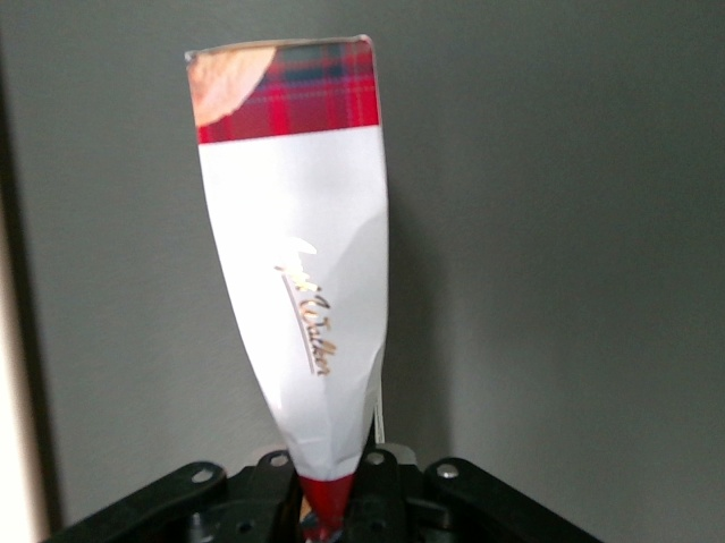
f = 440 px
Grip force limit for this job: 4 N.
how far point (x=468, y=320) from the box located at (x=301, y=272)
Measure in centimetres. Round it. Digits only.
12

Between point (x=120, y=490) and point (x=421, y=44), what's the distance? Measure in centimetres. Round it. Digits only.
24

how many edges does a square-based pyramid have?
Eight edges

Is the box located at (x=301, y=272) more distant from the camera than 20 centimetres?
No

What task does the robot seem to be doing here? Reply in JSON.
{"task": "grasping and holding a packaged item"}

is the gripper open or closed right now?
Closed on an item

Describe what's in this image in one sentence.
A white box with a red tartan band and gold script lettering is pinched at its lower end by a black gripper, in front of a plain grey surface.

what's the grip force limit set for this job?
The grip force limit is 4 N.

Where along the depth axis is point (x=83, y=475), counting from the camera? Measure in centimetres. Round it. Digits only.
20

